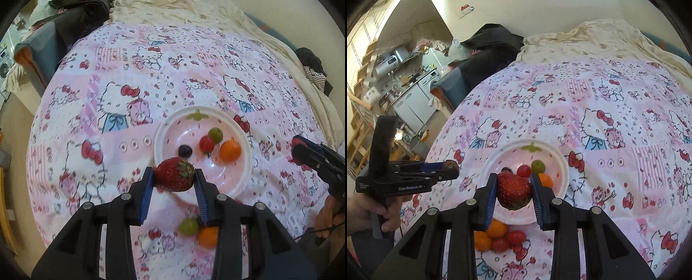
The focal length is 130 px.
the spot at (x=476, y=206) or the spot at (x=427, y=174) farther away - The spot at (x=427, y=174).
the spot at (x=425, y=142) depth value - 1.75 m.
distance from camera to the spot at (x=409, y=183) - 0.12 m.
